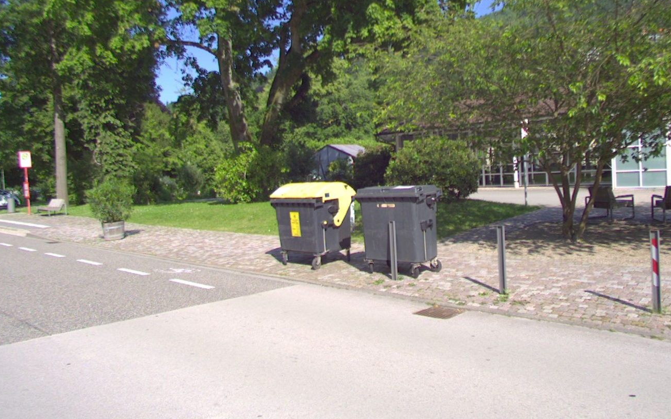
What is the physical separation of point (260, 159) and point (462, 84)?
1259cm

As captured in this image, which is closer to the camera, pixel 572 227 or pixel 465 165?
pixel 572 227

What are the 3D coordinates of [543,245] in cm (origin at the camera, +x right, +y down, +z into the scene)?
(389, 65, 946)

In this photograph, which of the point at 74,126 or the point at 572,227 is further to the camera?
the point at 74,126

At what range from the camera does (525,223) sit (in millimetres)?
12213

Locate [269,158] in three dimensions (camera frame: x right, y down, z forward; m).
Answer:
(-2.59, -1.99, 20.65)

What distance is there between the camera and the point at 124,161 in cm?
5340

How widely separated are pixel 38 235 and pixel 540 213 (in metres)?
15.8

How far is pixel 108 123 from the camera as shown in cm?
5221

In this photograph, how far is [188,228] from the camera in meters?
16.9

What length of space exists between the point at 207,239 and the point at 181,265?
3.62m

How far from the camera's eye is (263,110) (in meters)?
22.6

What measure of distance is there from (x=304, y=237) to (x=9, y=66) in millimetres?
26941

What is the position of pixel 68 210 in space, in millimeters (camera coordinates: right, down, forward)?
(-14779, -17, 29460)

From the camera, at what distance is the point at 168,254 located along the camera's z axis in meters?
11.8

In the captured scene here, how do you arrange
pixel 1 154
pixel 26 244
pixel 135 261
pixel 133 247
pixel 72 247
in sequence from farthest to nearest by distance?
1. pixel 1 154
2. pixel 26 244
3. pixel 72 247
4. pixel 133 247
5. pixel 135 261

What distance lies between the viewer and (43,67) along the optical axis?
28.8 meters

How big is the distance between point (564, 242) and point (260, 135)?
15.9 m

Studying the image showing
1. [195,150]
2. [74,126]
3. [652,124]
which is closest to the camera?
[652,124]

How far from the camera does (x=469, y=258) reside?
8.73 meters

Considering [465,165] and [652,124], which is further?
[465,165]

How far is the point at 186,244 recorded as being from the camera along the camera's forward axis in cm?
1344

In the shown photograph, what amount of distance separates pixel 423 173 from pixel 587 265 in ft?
24.1
